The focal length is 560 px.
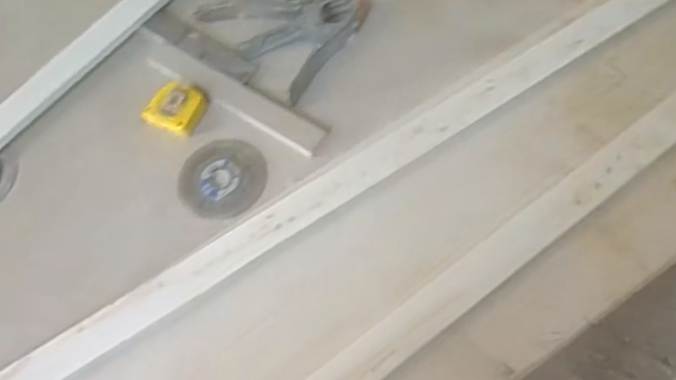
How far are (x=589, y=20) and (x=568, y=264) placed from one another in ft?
0.998

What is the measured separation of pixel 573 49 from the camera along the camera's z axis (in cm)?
62.2

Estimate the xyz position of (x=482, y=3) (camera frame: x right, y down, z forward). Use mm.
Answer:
(173, -222, 655)

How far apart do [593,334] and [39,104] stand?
128.2cm

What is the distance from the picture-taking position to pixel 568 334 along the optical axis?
503 mm

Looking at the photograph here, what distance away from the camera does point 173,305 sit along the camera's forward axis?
1.822ft

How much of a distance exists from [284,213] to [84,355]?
0.234 metres

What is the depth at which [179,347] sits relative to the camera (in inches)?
21.35

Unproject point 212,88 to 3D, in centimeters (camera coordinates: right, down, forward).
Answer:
(-14.6, -11.9, 65.7)

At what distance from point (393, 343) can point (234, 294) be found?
6.43 inches

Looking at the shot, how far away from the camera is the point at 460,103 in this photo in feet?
1.992

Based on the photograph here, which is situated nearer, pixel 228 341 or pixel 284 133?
pixel 228 341

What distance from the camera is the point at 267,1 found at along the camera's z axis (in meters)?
0.687

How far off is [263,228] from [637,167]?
0.385m

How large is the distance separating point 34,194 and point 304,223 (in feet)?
1.068

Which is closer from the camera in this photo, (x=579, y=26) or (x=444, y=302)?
(x=444, y=302)

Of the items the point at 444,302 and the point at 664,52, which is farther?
the point at 664,52

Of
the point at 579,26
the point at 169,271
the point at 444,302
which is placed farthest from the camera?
the point at 579,26

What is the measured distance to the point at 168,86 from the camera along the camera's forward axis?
644mm

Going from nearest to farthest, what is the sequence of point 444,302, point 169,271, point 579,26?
1. point 444,302
2. point 169,271
3. point 579,26

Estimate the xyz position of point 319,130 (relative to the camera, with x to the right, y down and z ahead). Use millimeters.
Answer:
(-20, -67, 621)

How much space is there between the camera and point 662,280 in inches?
53.56

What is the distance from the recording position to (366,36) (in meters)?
0.656
